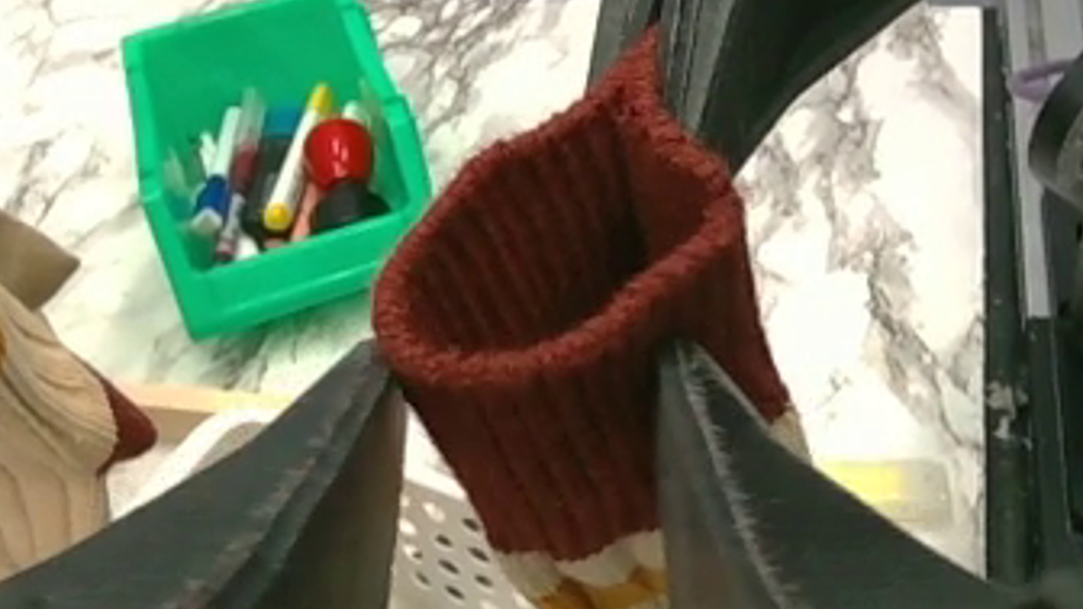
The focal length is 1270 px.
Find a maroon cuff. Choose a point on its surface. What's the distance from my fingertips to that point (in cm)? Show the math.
Where the fingertips would meet: at (530, 373), depth ~ 14.9 cm
Maroon cuff: at (588, 246), depth ~ 15.9 cm
Forward = object depth - fingertip depth = 15.9 - 14.9 = 1.0 cm
Right of the fingertips ~ 0.7 cm
Down from the fingertips ~ -1.5 cm
Straight-line distance = sqrt(forward**2 + right**2 + down**2) = sqrt(1.0**2 + 0.7**2 + (-1.5)**2) = 1.9 cm
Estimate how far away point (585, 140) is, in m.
0.153
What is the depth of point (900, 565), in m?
0.081
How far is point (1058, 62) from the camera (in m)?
0.678
